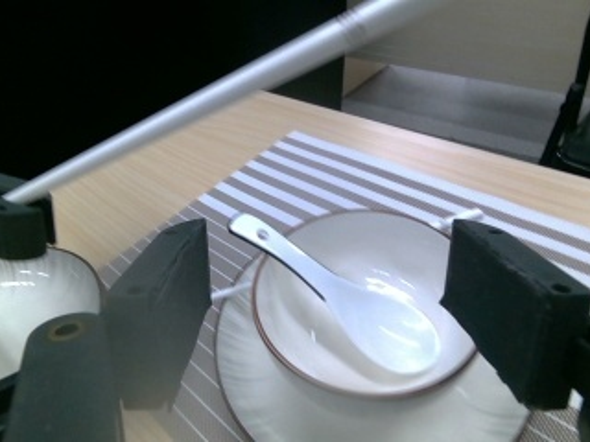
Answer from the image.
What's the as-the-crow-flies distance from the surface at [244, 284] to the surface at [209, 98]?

Around 16.7cm, point to point.

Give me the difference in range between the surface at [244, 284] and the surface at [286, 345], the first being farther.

Looks like 5.1cm.

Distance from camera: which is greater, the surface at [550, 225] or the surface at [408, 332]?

The more distant is the surface at [550, 225].

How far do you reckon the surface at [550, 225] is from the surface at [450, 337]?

That's roughly 17.2cm.

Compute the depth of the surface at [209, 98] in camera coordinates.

Maybe 11.6cm.

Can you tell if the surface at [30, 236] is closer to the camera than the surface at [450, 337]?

Yes

